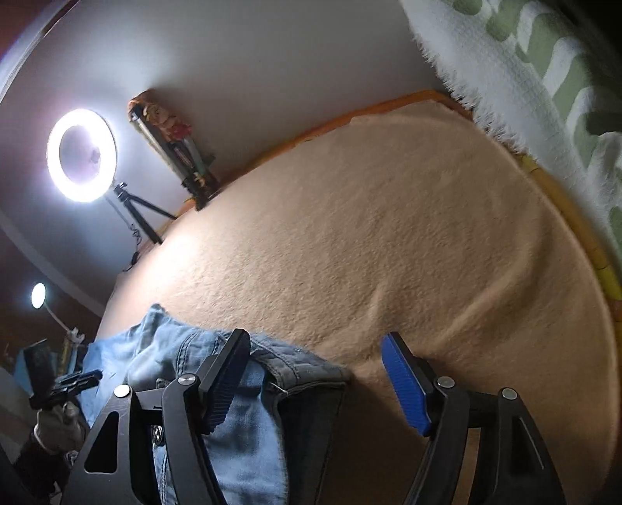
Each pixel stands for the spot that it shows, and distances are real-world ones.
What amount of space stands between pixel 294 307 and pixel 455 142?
0.776ft

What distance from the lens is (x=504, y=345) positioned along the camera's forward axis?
0.094 meters

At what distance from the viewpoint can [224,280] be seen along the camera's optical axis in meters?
0.256

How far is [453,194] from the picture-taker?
16.6 cm

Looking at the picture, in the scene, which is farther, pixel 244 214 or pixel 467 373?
pixel 244 214

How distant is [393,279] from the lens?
0.154 metres

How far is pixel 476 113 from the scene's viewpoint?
0.591 ft

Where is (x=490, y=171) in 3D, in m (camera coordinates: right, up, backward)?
(0.158, 0.088, -0.157)

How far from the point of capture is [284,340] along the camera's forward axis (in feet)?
0.559

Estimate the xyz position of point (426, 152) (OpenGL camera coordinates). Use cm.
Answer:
(11.8, 12.3, -20.8)

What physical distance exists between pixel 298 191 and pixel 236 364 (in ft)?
0.762

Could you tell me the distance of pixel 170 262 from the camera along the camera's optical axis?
1.318 ft

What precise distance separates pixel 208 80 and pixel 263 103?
0.465 ft

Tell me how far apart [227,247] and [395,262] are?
0.707 feet

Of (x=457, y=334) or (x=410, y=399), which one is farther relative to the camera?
(x=457, y=334)

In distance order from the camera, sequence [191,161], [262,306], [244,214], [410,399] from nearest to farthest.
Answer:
[410,399], [262,306], [244,214], [191,161]

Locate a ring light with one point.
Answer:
(82, 155)

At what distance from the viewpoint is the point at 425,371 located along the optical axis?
8.0 cm
